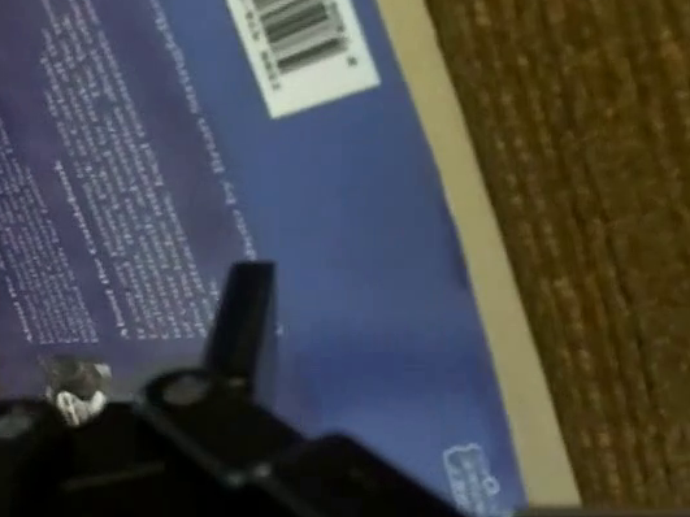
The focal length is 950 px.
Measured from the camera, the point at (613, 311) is 14.9 cm away.
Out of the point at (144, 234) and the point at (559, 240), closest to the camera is the point at (559, 240).
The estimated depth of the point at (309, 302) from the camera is 19.2 cm.
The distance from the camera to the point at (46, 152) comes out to 24.7 cm.
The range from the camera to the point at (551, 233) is 15.0 cm.
